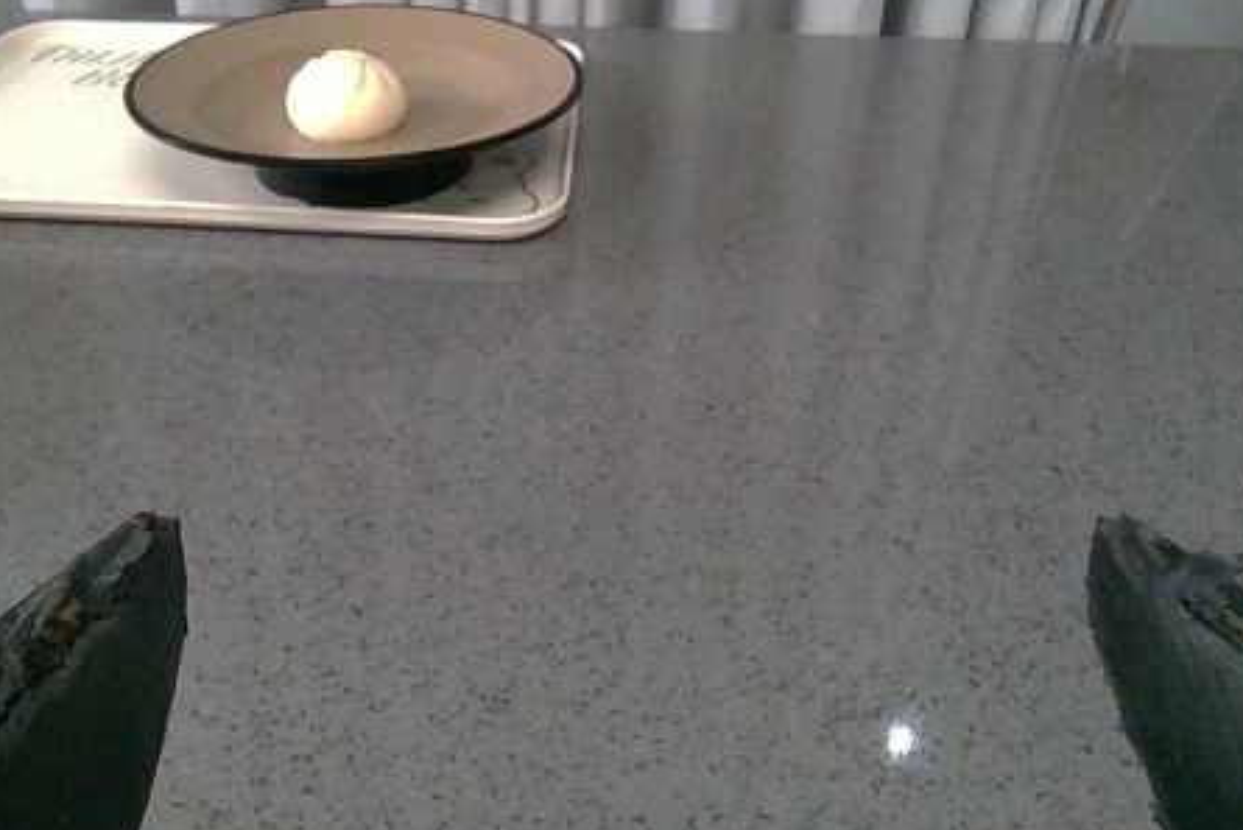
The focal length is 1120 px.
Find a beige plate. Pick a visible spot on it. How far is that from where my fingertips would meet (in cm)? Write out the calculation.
Where the fingertips would meet: pixel (610, 549), depth ~ 10.0 cm
Beige plate: pixel (487, 82), depth ~ 58.7 cm
Forward = object depth - fingertip depth = 58.7 - 10.0 = 48.7 cm
Right of the fingertips ~ -2.7 cm
Down from the fingertips ~ -13.7 cm
Distance = sqrt(forward**2 + right**2 + down**2) = sqrt(48.7**2 + (-2.7)**2 + (-13.7)**2) = 50.7 cm
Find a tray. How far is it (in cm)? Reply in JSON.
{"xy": [23, 132], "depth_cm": 60.2}
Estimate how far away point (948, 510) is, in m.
0.35
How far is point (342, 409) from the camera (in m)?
0.39
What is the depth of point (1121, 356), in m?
0.43
